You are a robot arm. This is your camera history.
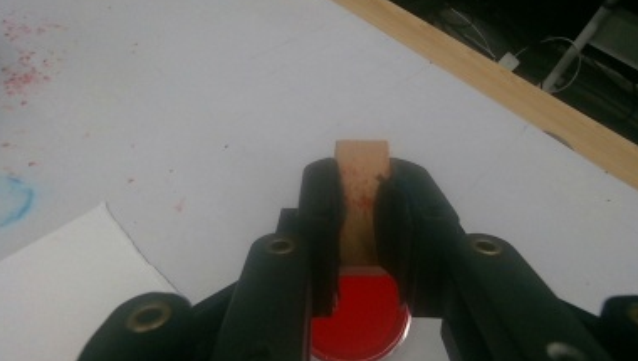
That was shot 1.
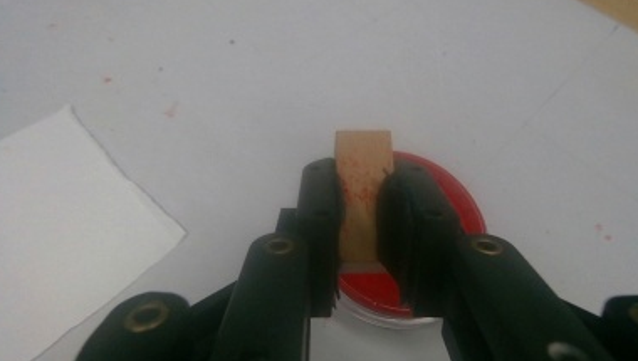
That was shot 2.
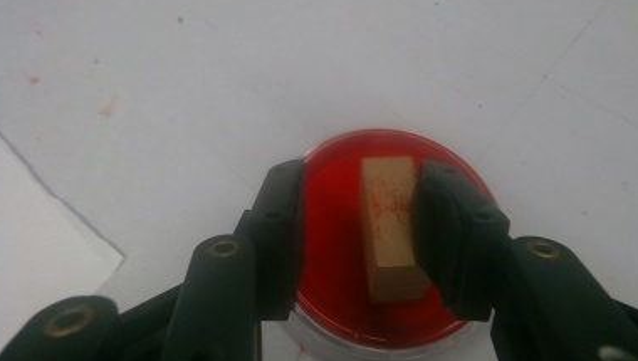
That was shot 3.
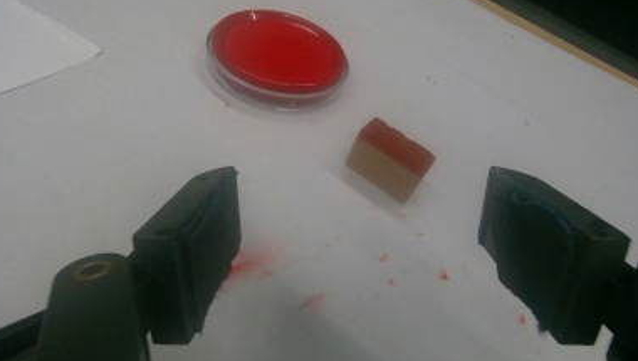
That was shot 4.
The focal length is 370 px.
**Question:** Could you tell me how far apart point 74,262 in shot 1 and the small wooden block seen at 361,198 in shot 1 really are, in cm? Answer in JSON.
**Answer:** {"estimate_cm": 21.5}

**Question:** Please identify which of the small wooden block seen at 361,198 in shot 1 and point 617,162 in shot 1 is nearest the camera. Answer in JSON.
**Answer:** {"estimate": "small wooden block seen at 361,198 in shot 1"}

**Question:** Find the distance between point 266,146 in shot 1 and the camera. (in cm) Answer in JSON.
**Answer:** {"estimate_cm": 29.9}

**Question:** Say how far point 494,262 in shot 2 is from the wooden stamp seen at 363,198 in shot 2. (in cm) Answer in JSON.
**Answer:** {"estimate_cm": 3.8}

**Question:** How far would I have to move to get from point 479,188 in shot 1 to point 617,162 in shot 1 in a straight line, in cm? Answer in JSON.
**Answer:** {"estimate_cm": 18.3}

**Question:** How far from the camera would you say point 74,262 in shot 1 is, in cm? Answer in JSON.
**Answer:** {"estimate_cm": 22.9}

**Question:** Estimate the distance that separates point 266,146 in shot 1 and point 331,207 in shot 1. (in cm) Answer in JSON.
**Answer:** {"estimate_cm": 22.6}

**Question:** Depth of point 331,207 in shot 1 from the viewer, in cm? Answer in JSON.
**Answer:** {"estimate_cm": 8.0}

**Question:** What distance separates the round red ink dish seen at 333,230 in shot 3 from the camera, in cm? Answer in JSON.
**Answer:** {"estimate_cm": 12.1}

